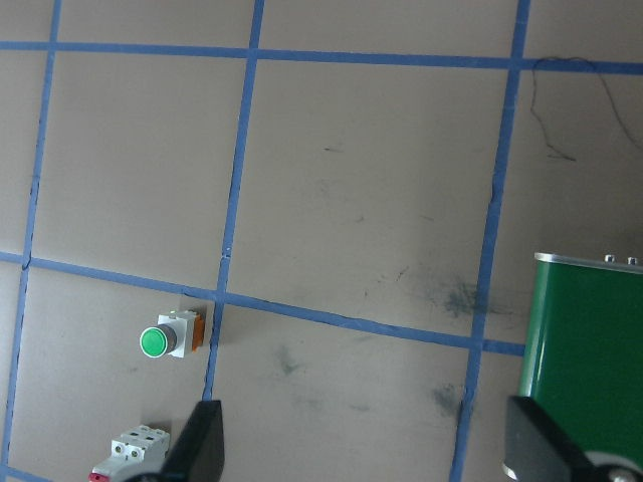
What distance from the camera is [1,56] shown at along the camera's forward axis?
1.713 ft

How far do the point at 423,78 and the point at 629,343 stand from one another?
262 mm

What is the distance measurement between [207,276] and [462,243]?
24.4 cm

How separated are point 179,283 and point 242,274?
0.227 ft

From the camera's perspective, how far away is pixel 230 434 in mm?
453

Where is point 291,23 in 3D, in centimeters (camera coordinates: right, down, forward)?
(-3.2, -20.5, 43.9)

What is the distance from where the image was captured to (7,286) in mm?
518

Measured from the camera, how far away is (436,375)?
0.406 meters

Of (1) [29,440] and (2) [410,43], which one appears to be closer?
(2) [410,43]

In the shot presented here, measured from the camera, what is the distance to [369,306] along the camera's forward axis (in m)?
0.421

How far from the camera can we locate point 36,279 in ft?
1.669

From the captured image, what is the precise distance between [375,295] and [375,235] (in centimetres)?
5.4

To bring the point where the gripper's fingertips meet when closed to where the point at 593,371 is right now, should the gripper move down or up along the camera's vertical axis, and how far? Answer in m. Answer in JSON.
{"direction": "down", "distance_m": 0.030}

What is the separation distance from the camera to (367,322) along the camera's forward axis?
1.381ft

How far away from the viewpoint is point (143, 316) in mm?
476

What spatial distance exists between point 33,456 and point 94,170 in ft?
1.060

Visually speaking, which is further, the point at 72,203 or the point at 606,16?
the point at 72,203

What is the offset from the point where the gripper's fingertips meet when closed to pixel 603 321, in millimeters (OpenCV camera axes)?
(175, -3, 152)

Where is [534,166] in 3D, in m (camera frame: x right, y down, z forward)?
(0.174, -0.062, 0.387)

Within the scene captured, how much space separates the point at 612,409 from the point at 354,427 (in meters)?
0.209

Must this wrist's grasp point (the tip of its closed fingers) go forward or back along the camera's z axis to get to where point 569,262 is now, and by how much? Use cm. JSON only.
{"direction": "forward", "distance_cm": 15.6}

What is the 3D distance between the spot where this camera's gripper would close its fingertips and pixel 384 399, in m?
0.273

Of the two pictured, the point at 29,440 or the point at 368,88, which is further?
the point at 29,440

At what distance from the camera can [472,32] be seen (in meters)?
0.399

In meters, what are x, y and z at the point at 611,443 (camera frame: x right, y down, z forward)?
(0.192, 0.137, 0.311)
